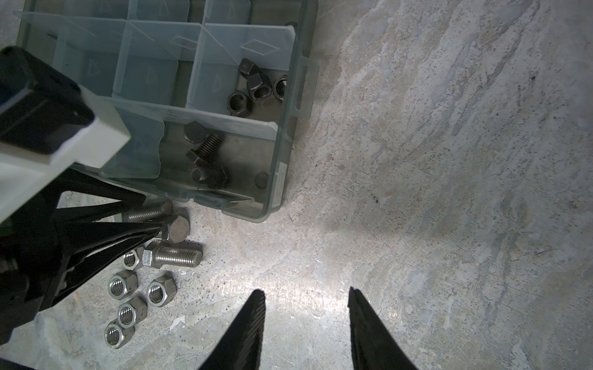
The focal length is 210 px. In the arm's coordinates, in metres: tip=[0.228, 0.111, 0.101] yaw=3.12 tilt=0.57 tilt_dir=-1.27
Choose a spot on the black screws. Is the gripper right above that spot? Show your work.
Black screws: at (211, 145)
Spot straight below the gripper: (322, 249)
Offset right in the image: about -0.104 m
Offset up in the image: about 0.092 m
Image right, in the arm's axes = (cos(yaw), sin(yaw)) = (cos(3.12), sin(3.12)) = (-1.000, 0.022)
Image up, in the arm's axes = (-sin(yaw), cos(yaw)) = (-0.022, -1.000)
Move = offset right * image right + offset up * image up = -0.104 * (-1.000, 0.022) + 0.092 * (-0.022, -1.000) = (0.102, -0.094) m
Goal = tip + move = (0.228, 0.111) + (0.102, -0.094) = (0.330, 0.017) m
Distance to move = sqrt(0.102^2 + (-0.094)^2) = 0.139 m
Lined up (within 0.02 m)? 0.139 >= 0.02, so no
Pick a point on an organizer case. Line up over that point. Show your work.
Organizer case: at (278, 166)
Spot straight below the gripper: (322, 249)
Offset right in the image: about -0.026 m
Offset up in the image: about 0.064 m
Image right, in the arm's axes = (cos(yaw), sin(yaw)) = (cos(3.12), sin(3.12)) = (-1.000, 0.022)
Image up, in the arm's axes = (-sin(yaw), cos(yaw)) = (-0.022, -1.000)
Move = offset right * image right + offset up * image up = -0.026 * (-1.000, 0.022) + 0.064 * (-0.022, -1.000) = (0.025, -0.065) m
Goal = tip + move = (0.228, 0.111) + (0.025, -0.065) = (0.253, 0.046) m
Distance to move = sqrt(0.025^2 + (-0.065)^2) = 0.070 m
Lined up before moving (within 0.02 m)? 0.070 >= 0.02, so no
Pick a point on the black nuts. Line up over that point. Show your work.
Black nuts: at (259, 86)
Spot straight below the gripper: (322, 249)
Offset right in the image: about -0.051 m
Offset up in the image: about 0.136 m
Image right, in the arm's axes = (cos(yaw), sin(yaw)) = (cos(3.12), sin(3.12)) = (-1.000, 0.022)
Image up, in the arm's axes = (-sin(yaw), cos(yaw)) = (-0.022, -1.000)
Move = offset right * image right + offset up * image up = -0.051 * (-1.000, 0.022) + 0.136 * (-0.022, -1.000) = (0.048, -0.137) m
Goal = tip + move = (0.228, 0.111) + (0.048, -0.137) = (0.276, -0.026) m
Distance to move = sqrt(0.048^2 + (-0.137)^2) = 0.145 m
Lined up before moving (within 0.02 m)? 0.145 >= 0.02, so no
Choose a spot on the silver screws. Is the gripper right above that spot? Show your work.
Silver screws: at (174, 256)
Spot straight below the gripper: (322, 249)
Offset right in the image: about -0.141 m
Offset up in the image: about -0.009 m
Image right, in the arm's axes = (cos(yaw), sin(yaw)) = (cos(3.12), sin(3.12)) = (-1.000, 0.022)
Image up, in the arm's axes = (-sin(yaw), cos(yaw)) = (-0.022, -1.000)
Move = offset right * image right + offset up * image up = -0.141 * (-1.000, 0.022) + (-0.009) * (-0.022, -1.000) = (0.141, 0.006) m
Goal = tip + move = (0.228, 0.111) + (0.141, 0.006) = (0.369, 0.117) m
Distance to move = sqrt(0.141^2 + 0.006^2) = 0.141 m
Lined up (within 0.02 m)? 0.141 >= 0.02, so no
